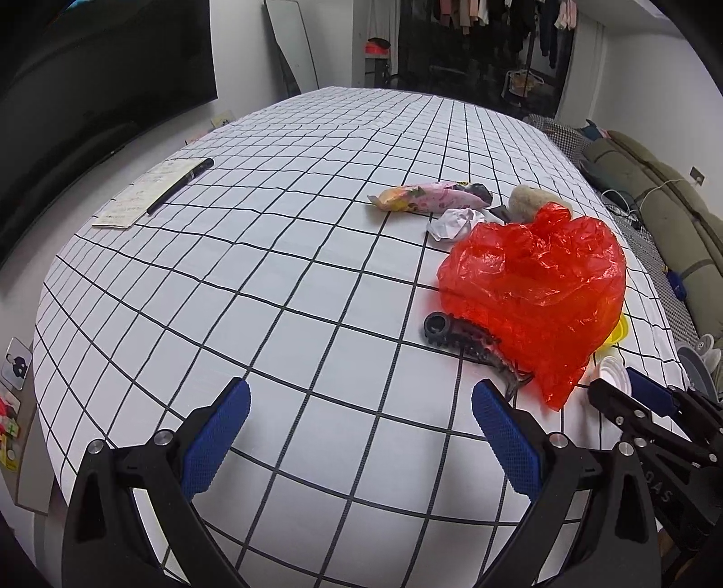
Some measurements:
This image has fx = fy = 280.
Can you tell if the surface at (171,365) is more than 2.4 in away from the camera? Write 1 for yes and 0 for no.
1
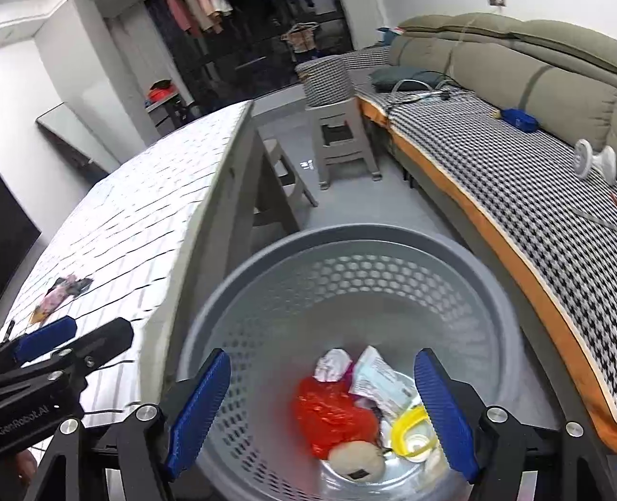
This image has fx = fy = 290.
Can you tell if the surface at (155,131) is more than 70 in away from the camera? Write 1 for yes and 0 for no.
1
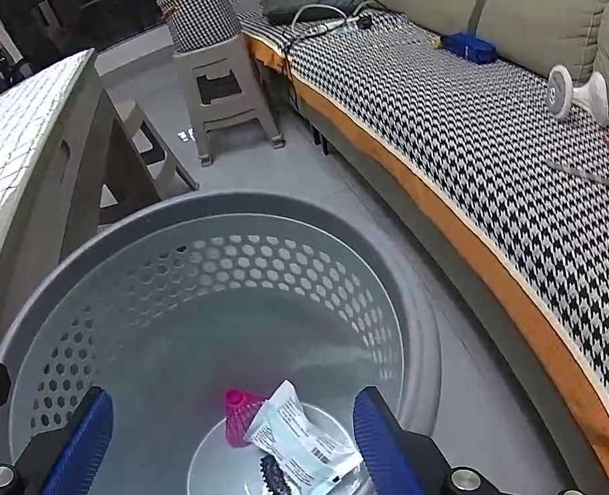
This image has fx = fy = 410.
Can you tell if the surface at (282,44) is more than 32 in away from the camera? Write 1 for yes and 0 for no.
1
